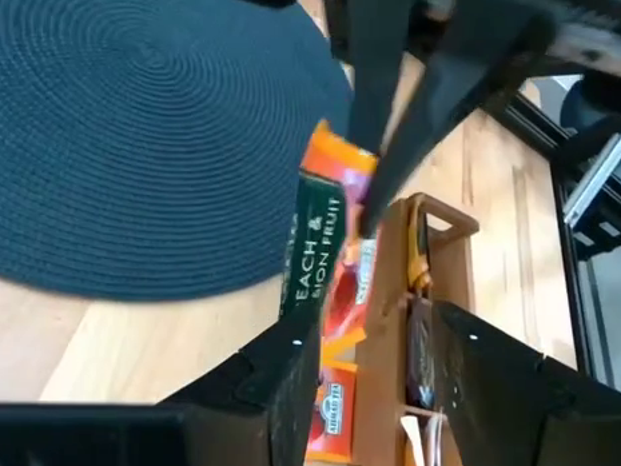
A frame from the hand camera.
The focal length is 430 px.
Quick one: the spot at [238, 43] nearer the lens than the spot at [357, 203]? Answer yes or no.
no

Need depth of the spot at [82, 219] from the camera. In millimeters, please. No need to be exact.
~259 mm

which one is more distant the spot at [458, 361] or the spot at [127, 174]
the spot at [127, 174]

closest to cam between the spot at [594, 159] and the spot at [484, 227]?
the spot at [484, 227]

